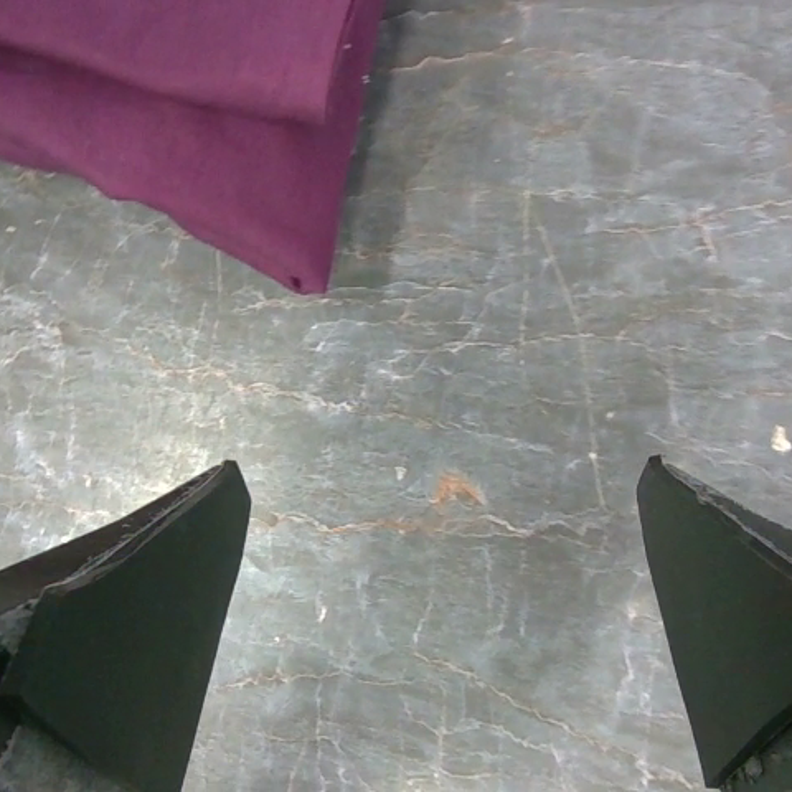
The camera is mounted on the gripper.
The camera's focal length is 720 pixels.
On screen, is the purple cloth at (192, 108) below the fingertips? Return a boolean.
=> false
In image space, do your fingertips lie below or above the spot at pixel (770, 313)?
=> below
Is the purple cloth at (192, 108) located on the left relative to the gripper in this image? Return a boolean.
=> true
